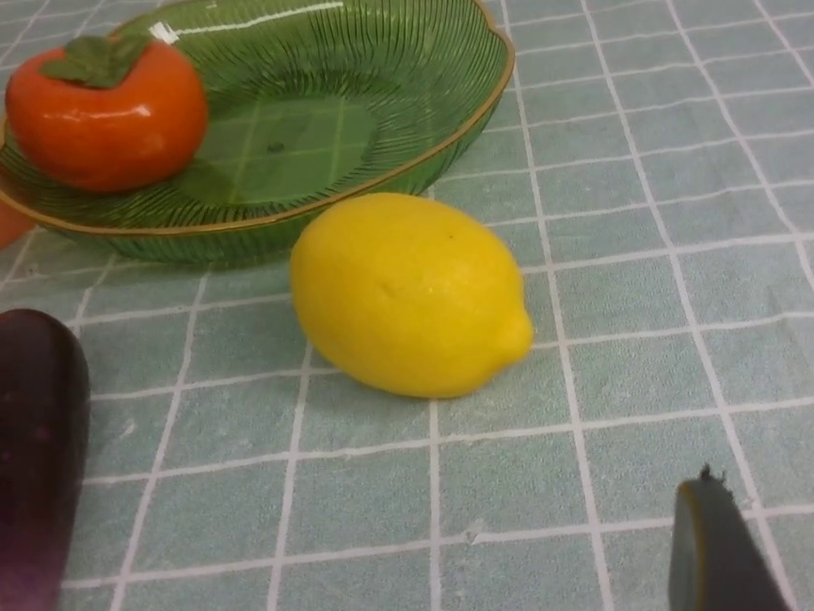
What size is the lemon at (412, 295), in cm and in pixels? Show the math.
Actual size ≈ 7.7 cm
Opposite edges: (298, 319), (520, 273)
Size in the image = √((520 - 298)² + (319 - 273)²) = 227 px
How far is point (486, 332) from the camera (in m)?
0.270
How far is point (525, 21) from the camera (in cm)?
51.8
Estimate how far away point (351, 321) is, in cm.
27.1
